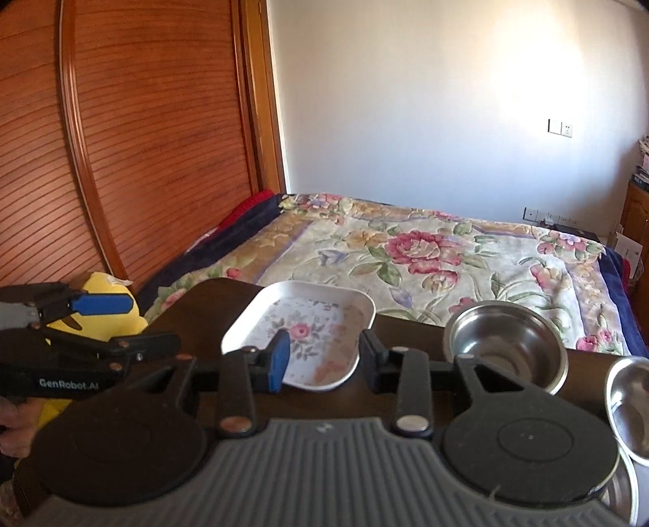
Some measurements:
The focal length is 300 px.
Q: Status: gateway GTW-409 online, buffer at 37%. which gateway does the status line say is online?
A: The gateway online is GTW-409.
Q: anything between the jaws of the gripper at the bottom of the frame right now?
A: No, nothing gripped
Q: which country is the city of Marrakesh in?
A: Morocco
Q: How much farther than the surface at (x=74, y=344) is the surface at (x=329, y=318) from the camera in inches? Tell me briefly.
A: Around 9.1 inches, I think.
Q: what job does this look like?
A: Probably arranging dishes on a table
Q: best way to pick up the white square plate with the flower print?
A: Grip its raised rim gently
